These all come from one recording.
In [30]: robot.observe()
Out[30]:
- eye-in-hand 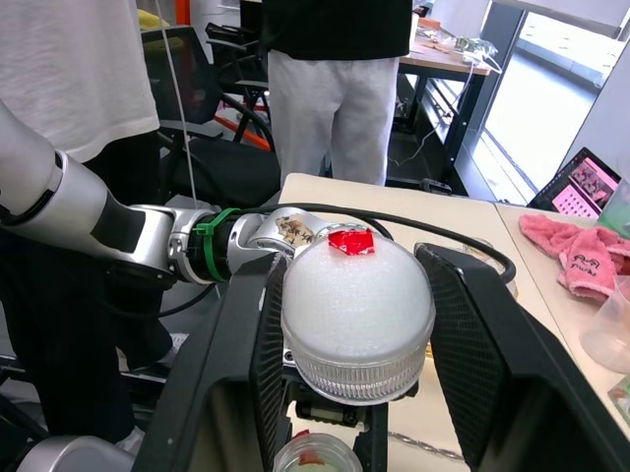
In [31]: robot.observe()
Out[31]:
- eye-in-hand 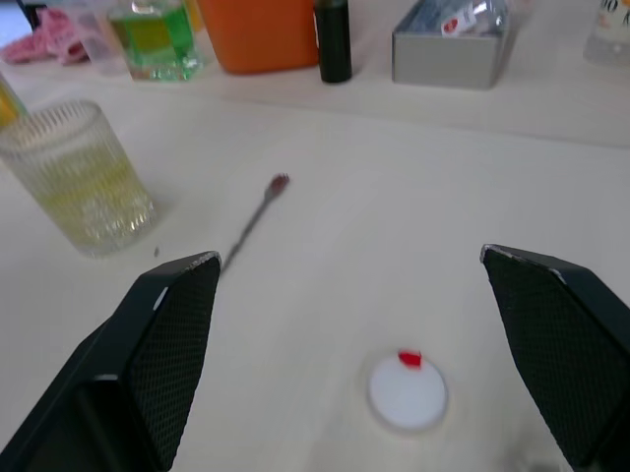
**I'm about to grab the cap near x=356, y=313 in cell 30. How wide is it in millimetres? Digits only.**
33

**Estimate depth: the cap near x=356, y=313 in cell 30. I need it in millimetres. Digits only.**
82

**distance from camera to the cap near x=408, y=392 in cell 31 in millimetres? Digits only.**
182

